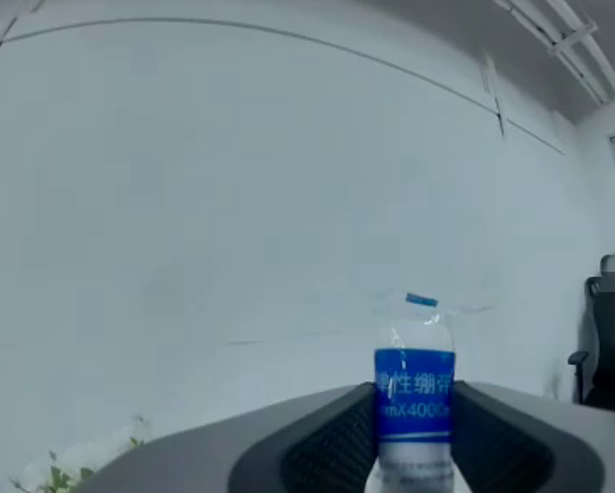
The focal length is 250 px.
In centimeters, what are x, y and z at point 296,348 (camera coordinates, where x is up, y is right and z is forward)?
(-28.7, -4.1, 71.5)

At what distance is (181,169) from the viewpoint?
2.430ft

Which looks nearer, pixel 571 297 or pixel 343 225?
pixel 343 225

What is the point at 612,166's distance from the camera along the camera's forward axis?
1.060 m

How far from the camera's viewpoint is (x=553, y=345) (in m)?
0.923

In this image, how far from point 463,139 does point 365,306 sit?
904 mm

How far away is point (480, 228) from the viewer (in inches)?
36.28

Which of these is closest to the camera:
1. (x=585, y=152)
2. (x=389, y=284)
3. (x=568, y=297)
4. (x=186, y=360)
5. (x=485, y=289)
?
(x=186, y=360)

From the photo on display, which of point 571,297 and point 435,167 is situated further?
point 571,297

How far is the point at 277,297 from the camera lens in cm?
73.3

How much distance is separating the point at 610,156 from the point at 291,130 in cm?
251.1

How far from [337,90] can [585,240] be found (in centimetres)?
201.9

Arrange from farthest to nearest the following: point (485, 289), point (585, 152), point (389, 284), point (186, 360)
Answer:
1. point (585, 152)
2. point (485, 289)
3. point (389, 284)
4. point (186, 360)

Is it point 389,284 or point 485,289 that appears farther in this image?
point 485,289

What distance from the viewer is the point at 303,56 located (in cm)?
87.7

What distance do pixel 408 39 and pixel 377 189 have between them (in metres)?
0.904

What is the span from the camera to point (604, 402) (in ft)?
1.875

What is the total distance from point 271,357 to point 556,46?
2.313 meters

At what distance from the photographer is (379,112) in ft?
2.968

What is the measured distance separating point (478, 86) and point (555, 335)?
1558mm

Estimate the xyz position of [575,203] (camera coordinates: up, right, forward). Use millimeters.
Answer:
(374, 1906, 1178)

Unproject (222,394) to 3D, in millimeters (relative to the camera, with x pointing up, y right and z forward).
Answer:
(-388, -252, 661)

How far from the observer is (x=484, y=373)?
80.8 cm
